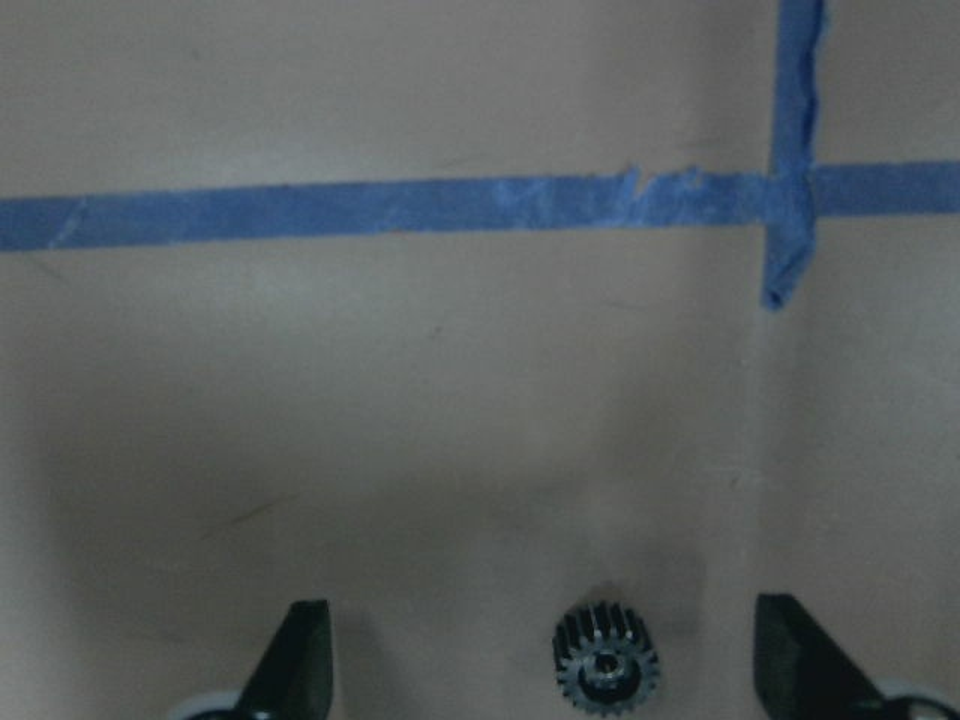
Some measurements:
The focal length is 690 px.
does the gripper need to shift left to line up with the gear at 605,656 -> no
